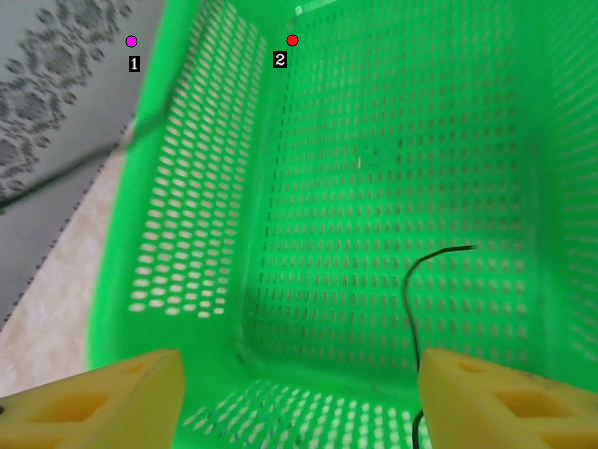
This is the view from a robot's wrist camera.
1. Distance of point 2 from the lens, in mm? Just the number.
323
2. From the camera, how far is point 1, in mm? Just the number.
436
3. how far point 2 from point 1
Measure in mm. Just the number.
233
